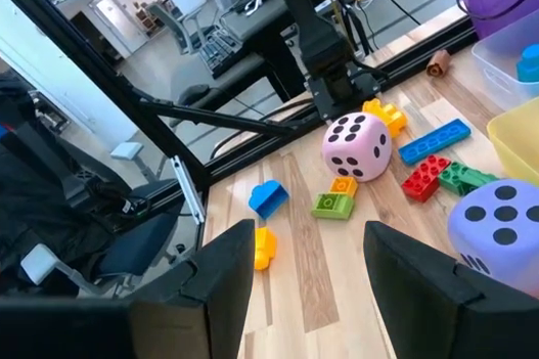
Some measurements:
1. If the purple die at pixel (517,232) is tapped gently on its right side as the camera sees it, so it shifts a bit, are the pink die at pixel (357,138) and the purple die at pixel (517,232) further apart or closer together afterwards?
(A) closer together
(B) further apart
A
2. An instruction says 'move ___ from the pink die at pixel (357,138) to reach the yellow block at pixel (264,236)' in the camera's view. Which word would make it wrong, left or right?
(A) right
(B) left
A
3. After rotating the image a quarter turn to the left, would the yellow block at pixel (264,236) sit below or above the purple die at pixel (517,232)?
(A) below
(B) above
A
